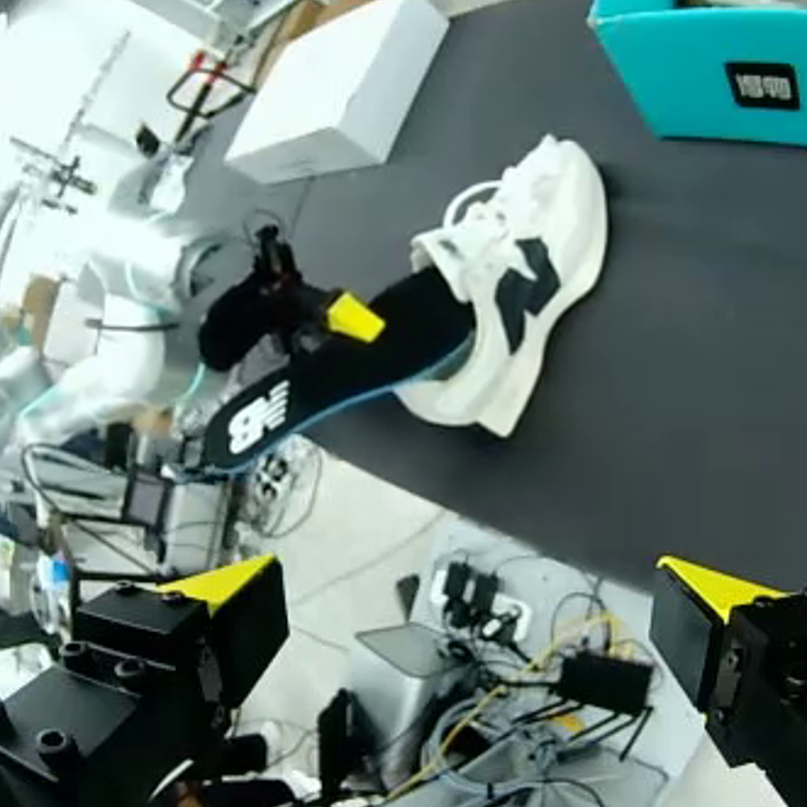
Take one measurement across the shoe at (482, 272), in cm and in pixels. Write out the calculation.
Actual size: about 14.1 cm
Edge pixels: (418, 237), (561, 316)
Size in the image = sqrt((561 - 418)^2 + (316 - 237)^2) = 163 px
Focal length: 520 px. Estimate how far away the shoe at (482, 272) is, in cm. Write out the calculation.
Depth = focal length * actual size / size in the image = 520 * 14.1 / 163 = 45.0 cm
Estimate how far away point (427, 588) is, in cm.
125.3
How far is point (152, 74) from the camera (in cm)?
337.3
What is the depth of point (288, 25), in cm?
229.7
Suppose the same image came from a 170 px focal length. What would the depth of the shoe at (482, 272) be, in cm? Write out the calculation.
Depth = focal length * actual size / size in the image = 170 * 14.1 / 163 = 14.7 cm
